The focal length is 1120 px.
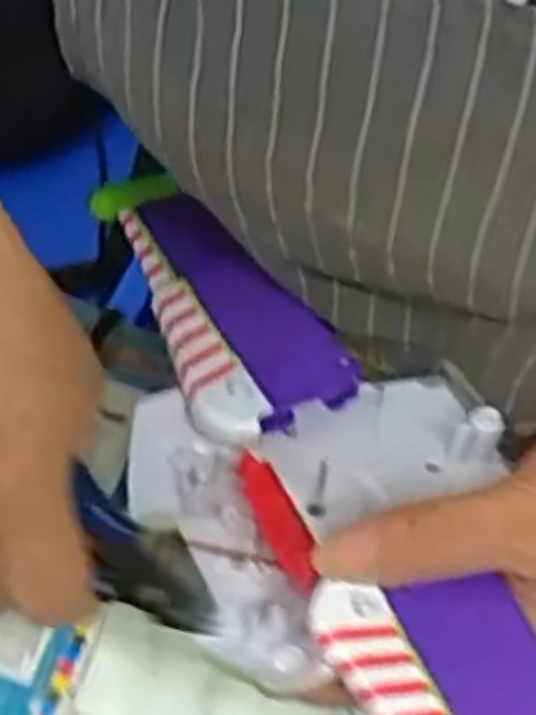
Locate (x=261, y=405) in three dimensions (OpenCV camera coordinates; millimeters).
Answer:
(-2, 15, 337)

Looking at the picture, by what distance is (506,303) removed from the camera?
28.8 centimetres

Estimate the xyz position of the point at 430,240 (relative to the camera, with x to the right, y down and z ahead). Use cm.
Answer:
(4.1, -2.9, 28.4)

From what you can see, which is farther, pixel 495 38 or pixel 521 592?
pixel 521 592

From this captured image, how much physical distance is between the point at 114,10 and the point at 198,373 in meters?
0.108

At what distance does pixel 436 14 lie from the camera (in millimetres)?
246

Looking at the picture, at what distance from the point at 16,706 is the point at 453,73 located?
0.249 m

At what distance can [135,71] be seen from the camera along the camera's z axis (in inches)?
11.68

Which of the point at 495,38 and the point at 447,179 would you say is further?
the point at 447,179

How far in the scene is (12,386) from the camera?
296 mm

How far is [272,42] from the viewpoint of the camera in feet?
0.873

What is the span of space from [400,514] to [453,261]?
0.066 m

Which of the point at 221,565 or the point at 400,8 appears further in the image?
the point at 221,565

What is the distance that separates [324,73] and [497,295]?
71mm

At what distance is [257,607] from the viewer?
1.026ft

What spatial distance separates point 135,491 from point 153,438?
1.7 centimetres

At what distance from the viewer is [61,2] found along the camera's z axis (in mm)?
308

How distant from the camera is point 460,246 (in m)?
0.279

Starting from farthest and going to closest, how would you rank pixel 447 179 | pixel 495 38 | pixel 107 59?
1. pixel 107 59
2. pixel 447 179
3. pixel 495 38

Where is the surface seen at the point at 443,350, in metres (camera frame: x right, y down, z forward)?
(0.055, -0.002, 0.350)

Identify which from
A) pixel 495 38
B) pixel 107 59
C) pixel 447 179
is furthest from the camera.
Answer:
pixel 107 59

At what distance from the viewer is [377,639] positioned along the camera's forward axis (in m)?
0.283

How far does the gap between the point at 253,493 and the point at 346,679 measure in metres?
0.069
